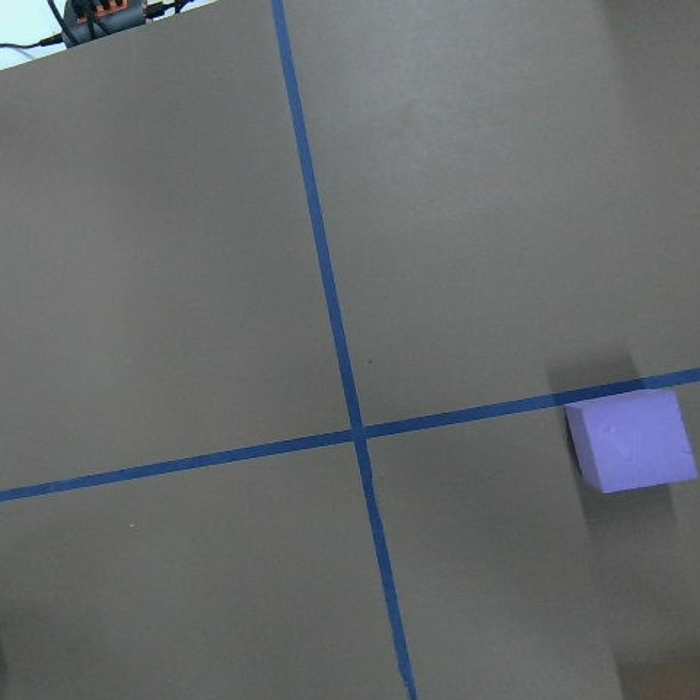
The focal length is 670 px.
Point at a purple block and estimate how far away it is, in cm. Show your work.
Location: (630, 436)
Opposite edges: (623, 393), (640, 486)
Span in pixels = sqrt((640 - 623)**2 + (486 - 393)**2) = 95 px
True span ~ 6.4 cm
Distance = focal length * true span / span in pixels = 670 * 6.4 / 95 = 45.1 cm
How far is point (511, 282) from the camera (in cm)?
53.8
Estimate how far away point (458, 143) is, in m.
0.552
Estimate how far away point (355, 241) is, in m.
0.568
